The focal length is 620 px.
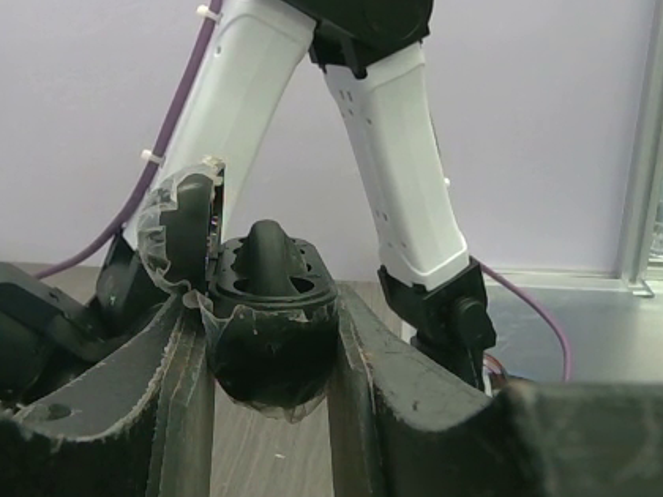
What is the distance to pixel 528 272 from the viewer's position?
864 mm

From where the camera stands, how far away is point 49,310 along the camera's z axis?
1.184 feet

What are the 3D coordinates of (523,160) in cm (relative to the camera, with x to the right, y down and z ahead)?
(24.8, -11.6, 82.0)

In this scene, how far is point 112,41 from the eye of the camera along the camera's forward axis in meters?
0.81

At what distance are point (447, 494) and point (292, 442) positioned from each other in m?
0.51

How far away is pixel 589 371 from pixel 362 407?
2.085ft

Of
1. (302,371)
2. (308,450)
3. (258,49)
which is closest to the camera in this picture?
(302,371)

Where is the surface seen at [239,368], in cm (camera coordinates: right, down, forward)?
(-1.7, 2.2, 11.5)

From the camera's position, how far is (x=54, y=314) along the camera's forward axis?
0.36m

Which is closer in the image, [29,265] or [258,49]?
[258,49]

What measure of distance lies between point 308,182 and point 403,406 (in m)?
0.79

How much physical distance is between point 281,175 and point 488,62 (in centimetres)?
30.5

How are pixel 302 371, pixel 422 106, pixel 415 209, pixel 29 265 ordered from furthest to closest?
1. pixel 29 265
2. pixel 415 209
3. pixel 422 106
4. pixel 302 371

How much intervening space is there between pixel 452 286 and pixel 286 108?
0.40 meters

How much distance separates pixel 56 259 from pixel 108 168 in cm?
18.3

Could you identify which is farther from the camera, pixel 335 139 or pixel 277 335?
pixel 335 139

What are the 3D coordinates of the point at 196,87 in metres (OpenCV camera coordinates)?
(-0.083, -0.099, 0.373)

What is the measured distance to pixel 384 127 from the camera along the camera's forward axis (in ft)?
1.43

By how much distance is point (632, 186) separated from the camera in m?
0.81

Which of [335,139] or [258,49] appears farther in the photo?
[335,139]

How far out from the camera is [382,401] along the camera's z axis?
0.08 meters

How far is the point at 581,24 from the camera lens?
75.0 cm

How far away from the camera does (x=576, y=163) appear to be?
813 millimetres
